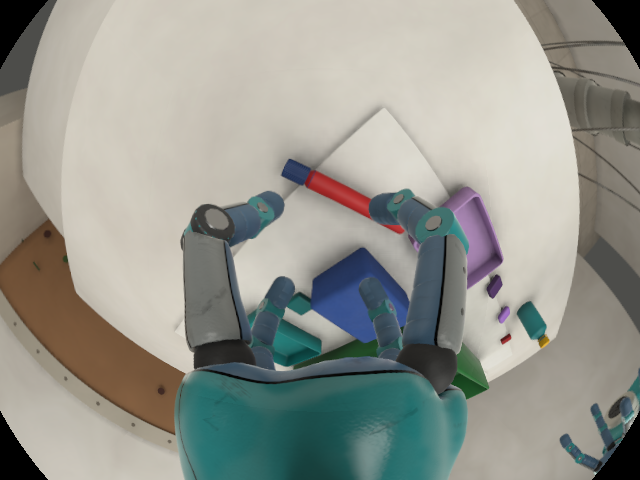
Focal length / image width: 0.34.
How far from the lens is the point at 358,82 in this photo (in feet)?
0.503

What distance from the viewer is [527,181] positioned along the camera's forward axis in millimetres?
185

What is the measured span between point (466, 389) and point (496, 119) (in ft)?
2.139

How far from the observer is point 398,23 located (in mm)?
116

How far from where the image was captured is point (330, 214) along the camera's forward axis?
0.220 m

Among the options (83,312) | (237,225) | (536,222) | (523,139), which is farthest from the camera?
(83,312)

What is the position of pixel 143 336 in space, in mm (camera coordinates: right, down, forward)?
(-519, 284, 451)

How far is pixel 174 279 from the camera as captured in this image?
11.61 inches

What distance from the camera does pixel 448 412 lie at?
32 mm

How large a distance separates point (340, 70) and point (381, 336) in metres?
0.204

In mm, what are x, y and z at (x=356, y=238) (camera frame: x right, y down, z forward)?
(40, -2, 235)

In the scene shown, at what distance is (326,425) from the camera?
23mm

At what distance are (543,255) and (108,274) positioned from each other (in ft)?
2.849

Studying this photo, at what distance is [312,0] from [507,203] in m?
0.311

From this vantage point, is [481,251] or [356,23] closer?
[356,23]

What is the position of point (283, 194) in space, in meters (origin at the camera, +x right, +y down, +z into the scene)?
(-0.037, -0.046, 0.216)

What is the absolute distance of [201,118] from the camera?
0.170 meters

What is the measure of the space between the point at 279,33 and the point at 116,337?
4.274ft

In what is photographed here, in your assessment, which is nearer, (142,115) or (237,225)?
(237,225)

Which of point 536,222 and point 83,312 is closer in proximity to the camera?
point 536,222

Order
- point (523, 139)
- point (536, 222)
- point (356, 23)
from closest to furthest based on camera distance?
point (356, 23), point (523, 139), point (536, 222)

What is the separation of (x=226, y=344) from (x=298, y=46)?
21.1 centimetres

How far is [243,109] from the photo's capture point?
6.61 inches
